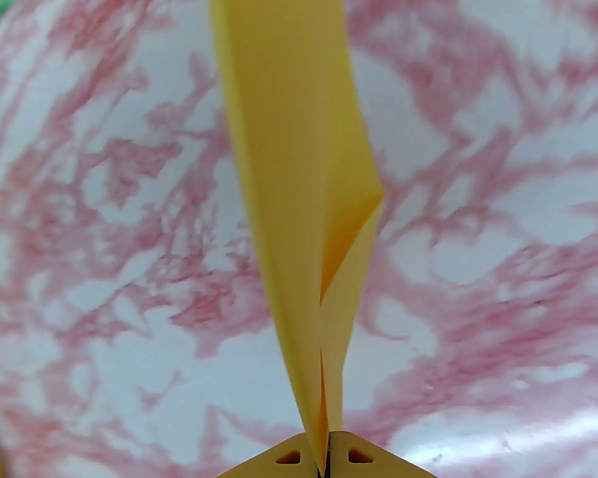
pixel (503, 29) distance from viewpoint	6.5 inches
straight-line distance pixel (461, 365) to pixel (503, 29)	6.3 inches
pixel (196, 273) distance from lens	9.0 inches
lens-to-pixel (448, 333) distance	7.2 inches
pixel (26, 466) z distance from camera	13.2 inches
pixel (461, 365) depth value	7.1 inches
